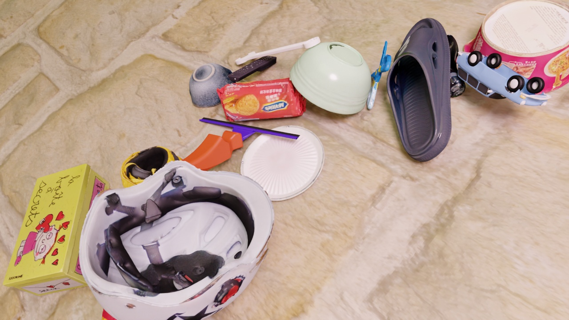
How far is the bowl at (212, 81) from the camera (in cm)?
87.8
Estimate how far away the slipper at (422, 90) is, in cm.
67.5
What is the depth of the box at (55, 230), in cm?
75.6
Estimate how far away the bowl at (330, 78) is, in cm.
71.9
